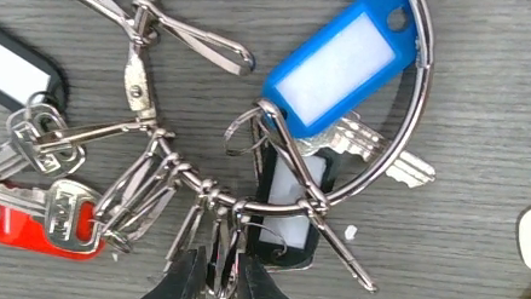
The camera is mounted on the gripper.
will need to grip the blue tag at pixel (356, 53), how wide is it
21mm.
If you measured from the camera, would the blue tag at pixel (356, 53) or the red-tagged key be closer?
The blue tag.
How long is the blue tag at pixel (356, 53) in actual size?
42mm.
